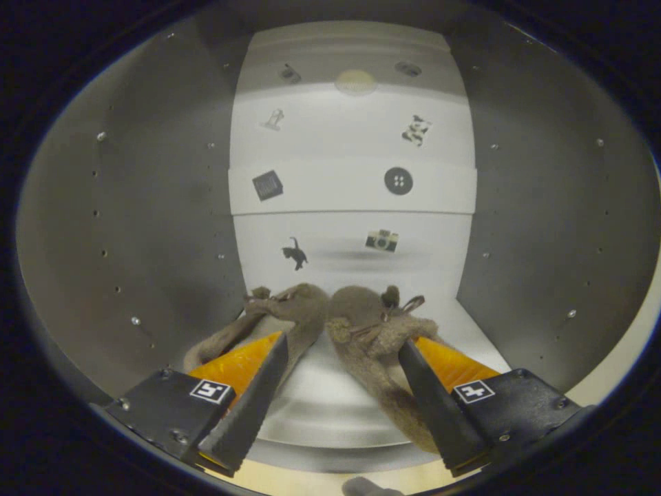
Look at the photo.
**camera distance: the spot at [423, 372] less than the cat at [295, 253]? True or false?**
True

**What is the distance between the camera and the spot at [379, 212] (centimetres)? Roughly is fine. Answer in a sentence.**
The z-distance from the camera to the spot at [379, 212] is 27cm.

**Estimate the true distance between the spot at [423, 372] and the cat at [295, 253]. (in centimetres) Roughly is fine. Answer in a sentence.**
In the real scene, the spot at [423, 372] and the cat at [295, 253] are separated by 23cm, point to point.

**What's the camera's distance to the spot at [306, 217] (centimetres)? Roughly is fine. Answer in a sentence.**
The estimated depth of the spot at [306, 217] from the camera is 28cm.

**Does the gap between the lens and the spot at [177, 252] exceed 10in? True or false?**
False

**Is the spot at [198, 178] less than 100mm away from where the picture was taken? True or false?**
False

